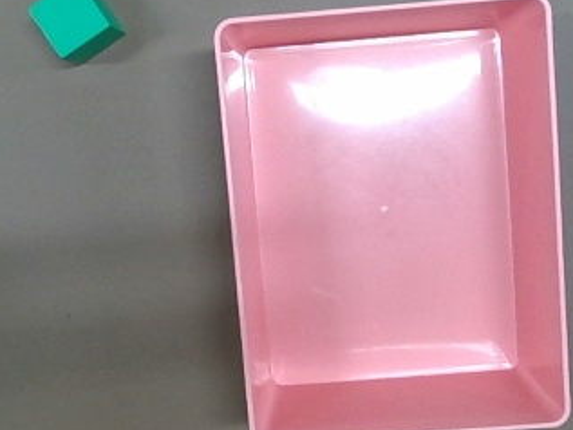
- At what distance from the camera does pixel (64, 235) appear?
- About 24.5 inches.
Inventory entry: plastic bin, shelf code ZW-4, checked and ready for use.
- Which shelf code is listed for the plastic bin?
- ZW-4
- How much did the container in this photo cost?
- The photo can't show that.
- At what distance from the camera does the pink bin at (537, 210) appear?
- About 21.4 inches.
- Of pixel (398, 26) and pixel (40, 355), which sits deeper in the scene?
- Pixel (40, 355).
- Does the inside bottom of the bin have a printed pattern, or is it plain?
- It is plain and glossy, with bright light reflections and a tiny mark near the middle.
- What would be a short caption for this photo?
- Empty pink bin beside a green block
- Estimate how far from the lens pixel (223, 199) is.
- About 24.1 inches.
